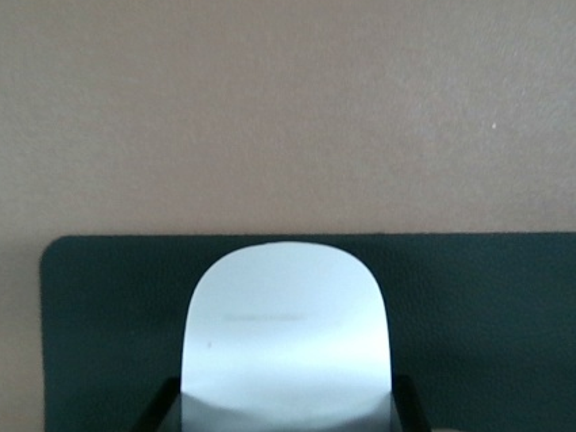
The estimated distance from the mouse @ (288, 360) to pixel (164, 341) is 5.6 centimeters.
The distance from pixel (159, 159) to pixel (75, 22) is 5.5 centimeters.
The camera is separated from the mouse @ (288, 360) by 14.8 centimeters.
From the viewpoint of this photo, pixel (141, 42) is 18.0 centimeters away.
